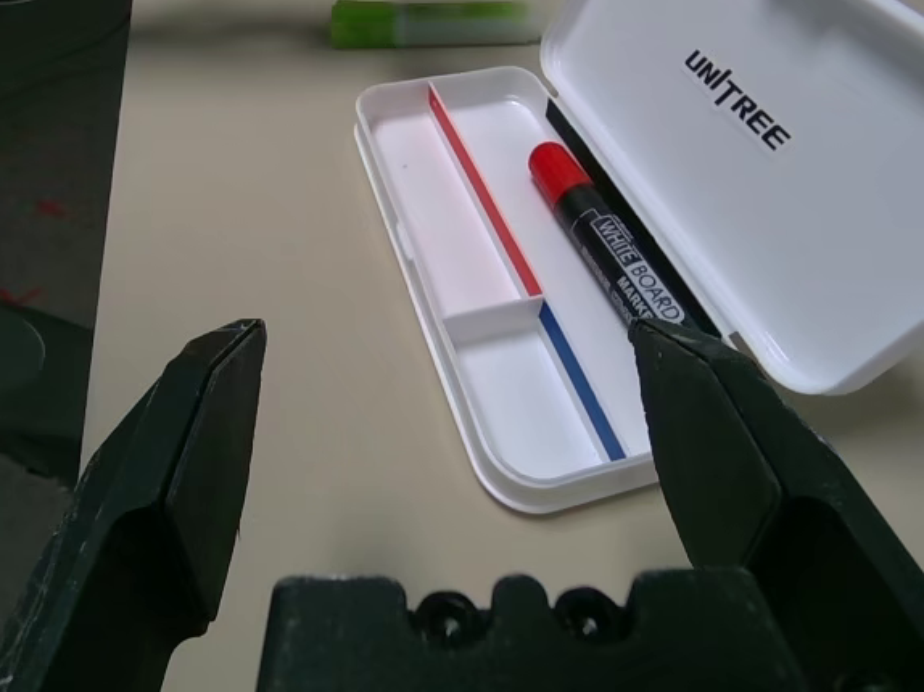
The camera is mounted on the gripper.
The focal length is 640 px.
Of the two, the marker near <639, 293> and the lime-green highlighter, the farther is the lime-green highlighter.
The estimated length of the lime-green highlighter is 110 millimeters.
For the lime-green highlighter, the width is 22 millimeters.
